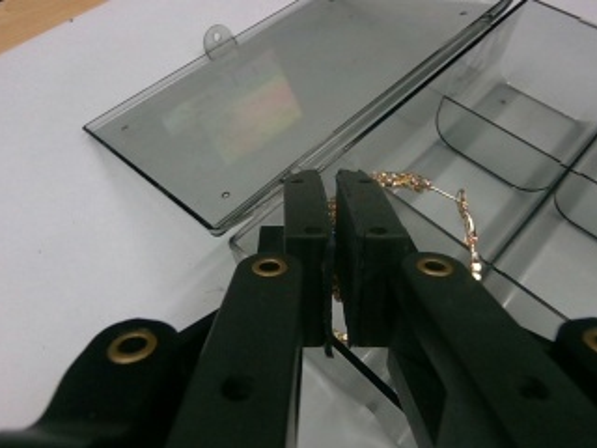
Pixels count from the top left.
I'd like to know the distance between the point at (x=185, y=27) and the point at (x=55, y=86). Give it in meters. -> 0.088 m
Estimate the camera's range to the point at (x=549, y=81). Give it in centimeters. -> 20.3 cm
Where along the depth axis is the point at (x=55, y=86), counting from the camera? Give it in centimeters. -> 23.5 cm
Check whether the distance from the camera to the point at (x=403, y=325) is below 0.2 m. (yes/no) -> yes
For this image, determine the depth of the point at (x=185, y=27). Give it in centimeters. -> 26.2 cm
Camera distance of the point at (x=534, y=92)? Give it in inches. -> 8.4 in
